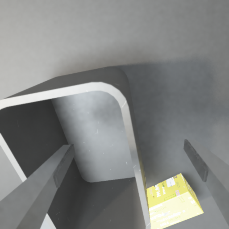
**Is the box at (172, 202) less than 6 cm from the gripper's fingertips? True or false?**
false

